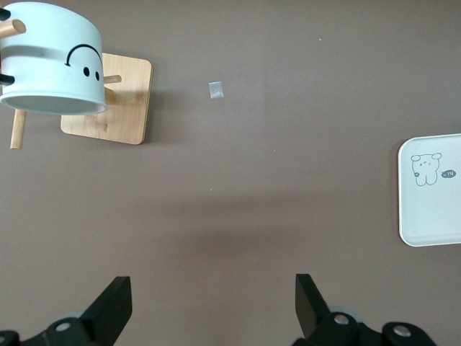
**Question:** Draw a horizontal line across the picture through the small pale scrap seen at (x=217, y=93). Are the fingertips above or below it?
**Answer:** below

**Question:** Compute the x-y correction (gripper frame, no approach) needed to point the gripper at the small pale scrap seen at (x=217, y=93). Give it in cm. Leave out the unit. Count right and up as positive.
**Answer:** -2.0, 18.7

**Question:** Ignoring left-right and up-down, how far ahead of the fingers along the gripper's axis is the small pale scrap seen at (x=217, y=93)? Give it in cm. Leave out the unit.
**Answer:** 38.5

